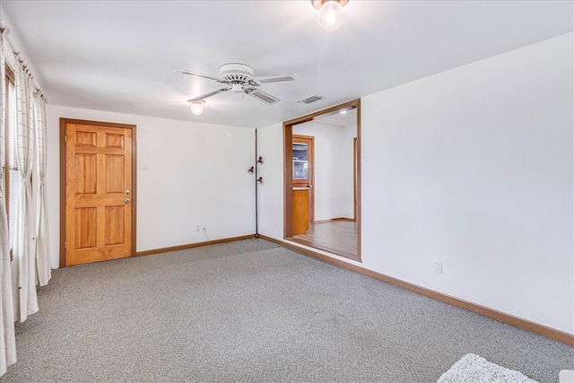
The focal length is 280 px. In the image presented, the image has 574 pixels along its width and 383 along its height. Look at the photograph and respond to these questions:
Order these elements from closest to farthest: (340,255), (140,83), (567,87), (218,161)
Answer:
(567,87) < (140,83) < (340,255) < (218,161)

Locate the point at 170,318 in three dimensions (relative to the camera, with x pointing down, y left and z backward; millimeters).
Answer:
(1159, 1057, -2564)

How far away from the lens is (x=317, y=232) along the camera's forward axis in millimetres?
6031

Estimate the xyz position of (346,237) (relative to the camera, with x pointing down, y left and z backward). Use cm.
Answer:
(90, -117, -552)

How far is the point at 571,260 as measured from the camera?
2137 millimetres

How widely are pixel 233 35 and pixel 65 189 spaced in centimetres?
363

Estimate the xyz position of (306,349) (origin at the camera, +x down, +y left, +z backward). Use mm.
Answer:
(1169, -143, -2086)

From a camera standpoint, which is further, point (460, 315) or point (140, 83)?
point (140, 83)

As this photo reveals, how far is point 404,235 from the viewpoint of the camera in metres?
3.27

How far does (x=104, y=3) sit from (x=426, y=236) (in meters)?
3.37

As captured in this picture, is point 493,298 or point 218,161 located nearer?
point 493,298

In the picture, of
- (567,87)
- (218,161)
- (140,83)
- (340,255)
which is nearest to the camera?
(567,87)

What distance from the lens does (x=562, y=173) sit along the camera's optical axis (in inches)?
85.5

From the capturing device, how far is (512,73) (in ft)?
7.91

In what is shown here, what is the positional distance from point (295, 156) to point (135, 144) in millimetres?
3594

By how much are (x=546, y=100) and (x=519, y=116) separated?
0.63 feet

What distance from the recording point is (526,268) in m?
2.36

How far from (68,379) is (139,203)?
10.6 feet

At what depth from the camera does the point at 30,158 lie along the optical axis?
272 centimetres

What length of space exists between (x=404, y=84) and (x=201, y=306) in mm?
3244

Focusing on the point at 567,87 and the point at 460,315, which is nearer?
the point at 567,87

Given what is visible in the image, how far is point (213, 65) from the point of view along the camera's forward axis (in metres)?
2.62

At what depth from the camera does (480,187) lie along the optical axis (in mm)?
2621
